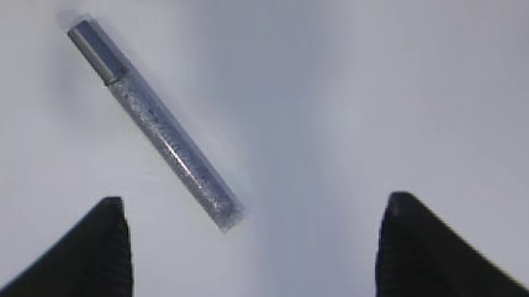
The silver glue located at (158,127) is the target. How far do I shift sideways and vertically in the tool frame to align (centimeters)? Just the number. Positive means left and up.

(+4.4, -7.1)

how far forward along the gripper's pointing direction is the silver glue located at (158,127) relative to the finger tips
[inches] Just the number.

6.6

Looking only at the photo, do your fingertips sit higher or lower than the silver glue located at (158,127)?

lower

